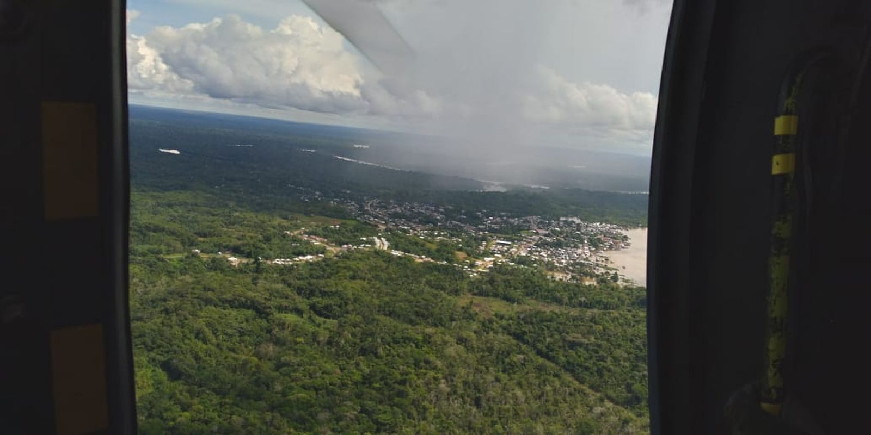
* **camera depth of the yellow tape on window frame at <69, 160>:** 77 centimeters
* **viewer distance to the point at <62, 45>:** 75 centimeters
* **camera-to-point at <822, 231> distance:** 79 centimeters
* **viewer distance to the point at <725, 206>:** 87 centimeters
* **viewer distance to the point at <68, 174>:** 77 centimeters
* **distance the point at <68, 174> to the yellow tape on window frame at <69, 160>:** 2 centimeters
